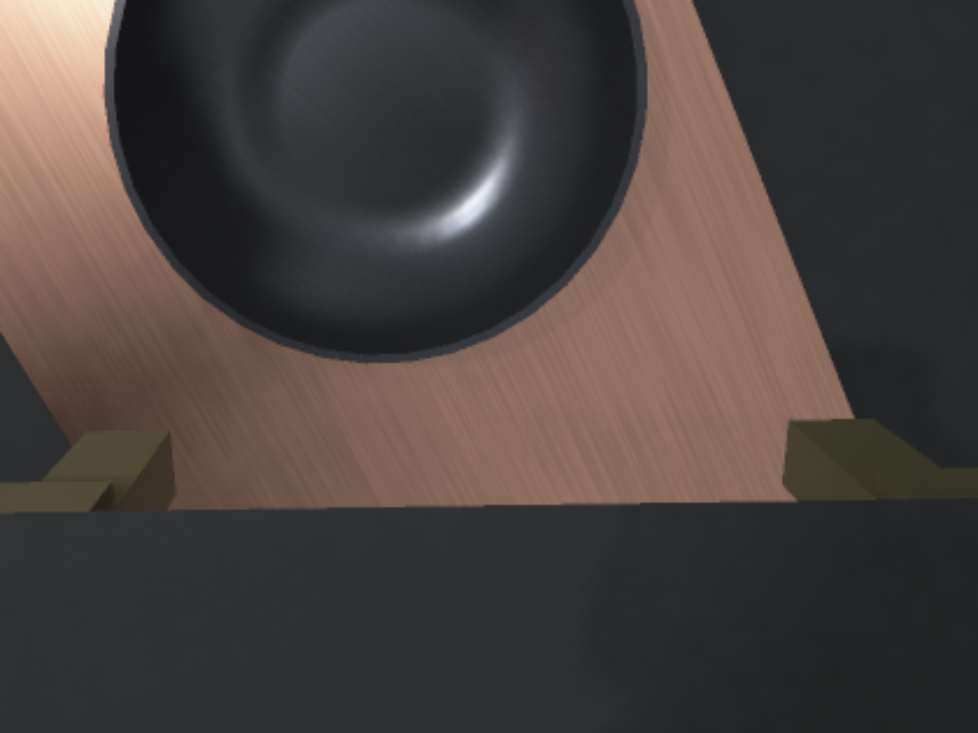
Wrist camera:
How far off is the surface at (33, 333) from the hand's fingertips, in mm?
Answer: Around 241 mm, I'd say.
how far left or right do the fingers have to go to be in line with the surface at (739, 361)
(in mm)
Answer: From here, 109 mm to the right.
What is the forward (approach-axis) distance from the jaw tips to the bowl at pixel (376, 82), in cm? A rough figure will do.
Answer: The bowl at pixel (376, 82): 18 cm.
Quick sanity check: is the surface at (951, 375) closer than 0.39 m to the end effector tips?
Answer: yep
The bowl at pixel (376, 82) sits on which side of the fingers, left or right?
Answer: Should be left.
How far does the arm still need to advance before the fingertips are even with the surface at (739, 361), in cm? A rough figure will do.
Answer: 18 cm more.
